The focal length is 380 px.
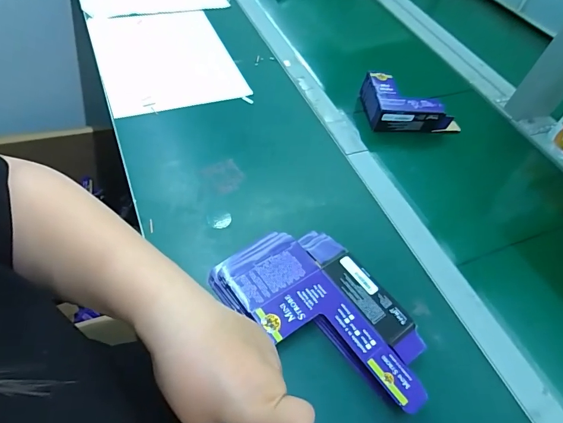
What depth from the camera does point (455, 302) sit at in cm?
44.1

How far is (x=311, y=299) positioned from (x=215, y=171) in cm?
21.9

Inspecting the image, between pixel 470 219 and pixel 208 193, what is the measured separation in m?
0.565

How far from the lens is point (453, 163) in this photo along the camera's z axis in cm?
76.9

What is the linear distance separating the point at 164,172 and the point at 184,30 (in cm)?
40.1

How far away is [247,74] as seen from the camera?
65.2cm

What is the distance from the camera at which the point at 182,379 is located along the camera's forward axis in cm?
24.1

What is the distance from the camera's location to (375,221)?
0.512 m

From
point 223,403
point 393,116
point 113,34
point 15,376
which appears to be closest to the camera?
point 15,376

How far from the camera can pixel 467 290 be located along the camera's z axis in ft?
1.477

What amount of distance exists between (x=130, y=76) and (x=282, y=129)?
0.411 m

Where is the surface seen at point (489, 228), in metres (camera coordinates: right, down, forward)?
(0.413, 0.034, 0.765)

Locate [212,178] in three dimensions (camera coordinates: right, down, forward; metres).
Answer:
(-0.090, -0.043, 0.505)

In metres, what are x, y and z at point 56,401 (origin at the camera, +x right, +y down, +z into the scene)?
(-0.119, 0.101, 0.204)

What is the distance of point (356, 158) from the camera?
56.5 centimetres

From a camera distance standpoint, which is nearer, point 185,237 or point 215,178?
point 185,237

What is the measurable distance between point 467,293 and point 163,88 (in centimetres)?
70.8

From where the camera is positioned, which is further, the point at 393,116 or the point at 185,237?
the point at 393,116

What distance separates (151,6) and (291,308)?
688 mm

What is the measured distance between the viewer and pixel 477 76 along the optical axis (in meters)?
0.762

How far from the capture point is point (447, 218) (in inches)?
31.85

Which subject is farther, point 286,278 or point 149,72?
point 149,72

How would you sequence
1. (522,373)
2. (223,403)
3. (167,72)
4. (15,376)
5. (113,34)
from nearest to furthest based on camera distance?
(15,376) < (223,403) < (522,373) < (113,34) < (167,72)
